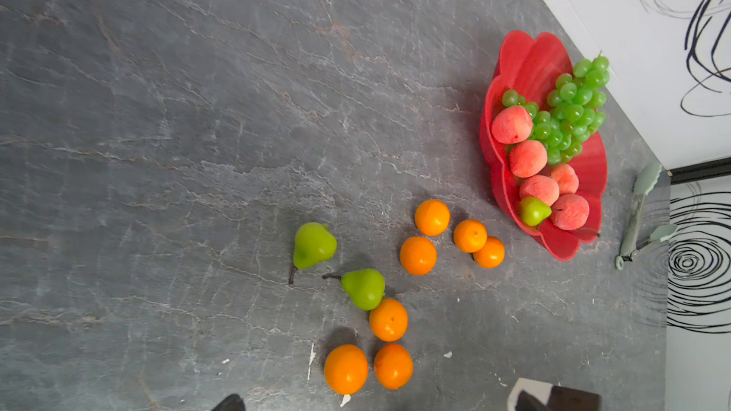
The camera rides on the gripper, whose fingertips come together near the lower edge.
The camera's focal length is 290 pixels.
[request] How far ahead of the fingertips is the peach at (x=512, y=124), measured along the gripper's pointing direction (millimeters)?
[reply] roughly 283 mm
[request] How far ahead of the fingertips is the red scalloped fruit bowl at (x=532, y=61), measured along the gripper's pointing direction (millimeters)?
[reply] roughly 356 mm
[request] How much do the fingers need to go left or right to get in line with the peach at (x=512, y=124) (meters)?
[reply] 0.148 m right
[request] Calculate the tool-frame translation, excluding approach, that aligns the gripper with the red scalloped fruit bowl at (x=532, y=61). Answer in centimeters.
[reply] 19.0 cm right and 11.1 cm up
